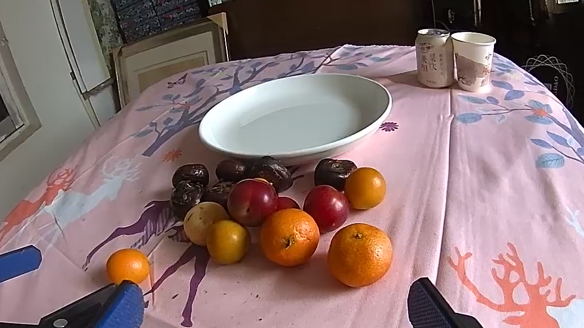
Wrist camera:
- Given a 8.6 cm finger opening, is the tangerine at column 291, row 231 narrow enough? Reply YES or NO.
- YES
- Taking the pale yellow fruit at column 202, row 214 as the fixed target, in which direction, right or left, must the paper cup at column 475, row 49 travel within the frame?
- left
- Which way, left or right, should the tangerine be dragged across the image to reach the pale yellow fruit at column 202, row 214?
- left
- Given the paper cup, is the tangerine down or up from it in the picture?
- down
- Can you tell me if the pale yellow fruit at column 202, row 214 is right or left of the white plate at column 300, row 119 in this shot?
- left
